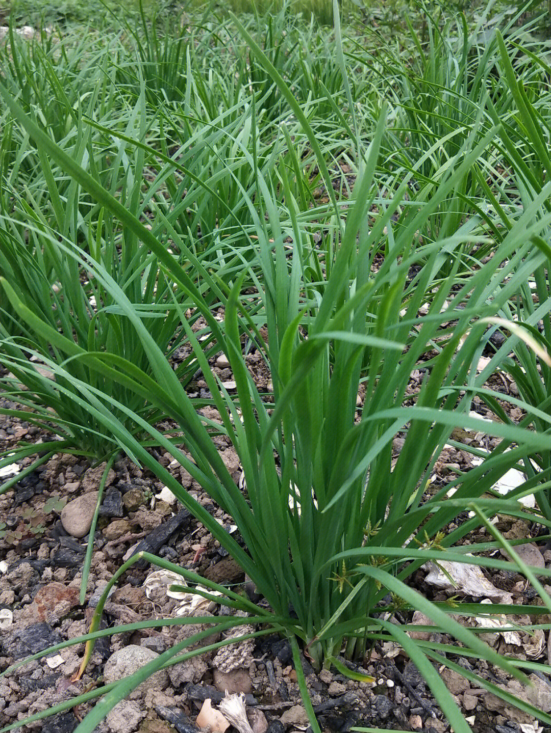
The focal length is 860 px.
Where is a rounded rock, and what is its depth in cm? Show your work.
Position in the image: (132, 666)
Opposite edges: (108, 658), (168, 681)
Apparent span = sqrt((168 - 108)^2 + (681 - 658)^2) = 64 px
True span ≈ 4.0 cm
Distance from the camera = focal length * true span / apparent span = 860 * 4.0 / 64 = 53.8 cm
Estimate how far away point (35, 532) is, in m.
0.649
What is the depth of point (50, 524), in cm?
66.1
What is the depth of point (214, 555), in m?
0.613
